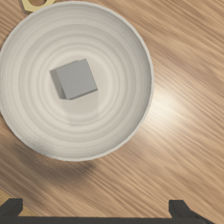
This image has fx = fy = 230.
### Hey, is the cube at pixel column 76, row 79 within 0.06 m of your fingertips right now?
no

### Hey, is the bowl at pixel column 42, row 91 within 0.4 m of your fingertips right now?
yes

